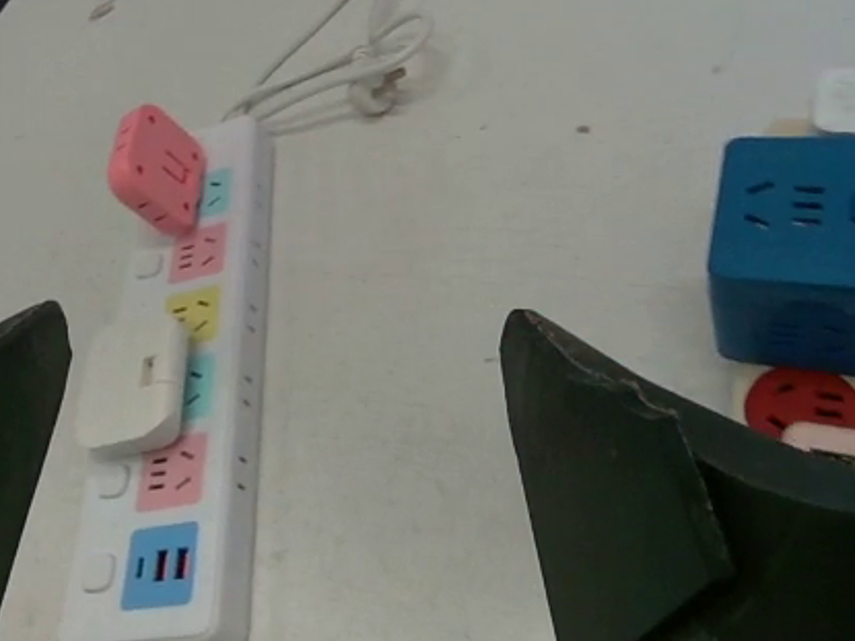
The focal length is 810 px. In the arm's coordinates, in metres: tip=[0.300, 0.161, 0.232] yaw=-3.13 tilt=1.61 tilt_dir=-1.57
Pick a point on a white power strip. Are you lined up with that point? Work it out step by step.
White power strip: at (157, 598)
Going straight down, the gripper lands at: (531, 636)
Offset right in the picture: about -0.145 m
Offset up in the picture: about 0.022 m
Picture right, in the arm's axes = (cos(yaw), sin(yaw)) = (cos(-3.13), sin(-3.13)) = (-1.000, -0.012)
Picture up, in the arm's axes = (-sin(yaw), cos(yaw)) = (0.012, -1.000)
Move = offset right * picture right + offset up * picture up = -0.145 * (-1.000, -0.012) + 0.022 * (0.012, -1.000) = (0.145, -0.020) m
Goal = tip + move = (0.300, 0.161) + (0.145, -0.020) = (0.445, 0.141) m
Length of the move = sqrt(0.145^2 + (-0.020)^2) = 0.146 m
Lined up (within 0.02 m)? 0.146 >= 0.02, so no
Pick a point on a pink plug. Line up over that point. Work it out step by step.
Pink plug: at (157, 159)
Going straight down, the gripper lands at: (531, 636)
Offset right in the picture: about -0.148 m
Offset up in the picture: about 0.239 m
Picture right, in the arm's axes = (cos(yaw), sin(yaw)) = (cos(-3.13), sin(-3.13)) = (-1.000, -0.012)
Picture up, in the arm's axes = (-sin(yaw), cos(yaw)) = (0.012, -1.000)
Move = offset right * picture right + offset up * picture up = -0.148 * (-1.000, -0.012) + 0.239 * (0.012, -1.000) = (0.151, -0.237) m
Goal = tip + move = (0.300, 0.161) + (0.151, -0.237) = (0.451, -0.076) m
Length of the move = sqrt(0.151^2 + (-0.237)^2) = 0.281 m
Lined up to begin with (within 0.02 m)? 0.281 >= 0.02, so no
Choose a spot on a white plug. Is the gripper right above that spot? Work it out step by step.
White plug: at (134, 369)
Going straight down, the gripper lands at: (531, 636)
Offset right in the picture: about -0.156 m
Offset up in the picture: about 0.120 m
Picture right, in the arm's axes = (cos(yaw), sin(yaw)) = (cos(-3.13), sin(-3.13)) = (-1.000, -0.012)
Picture up, in the arm's axes = (-sin(yaw), cos(yaw)) = (0.012, -1.000)
Move = offset right * picture right + offset up * picture up = -0.156 * (-1.000, -0.012) + 0.120 * (0.012, -1.000) = (0.157, -0.118) m
Goal = tip + move = (0.300, 0.161) + (0.157, -0.118) = (0.457, 0.043) m
Length of the move = sqrt(0.157^2 + (-0.118)^2) = 0.196 m
Lined up (within 0.02 m)? 0.196 >= 0.02, so no
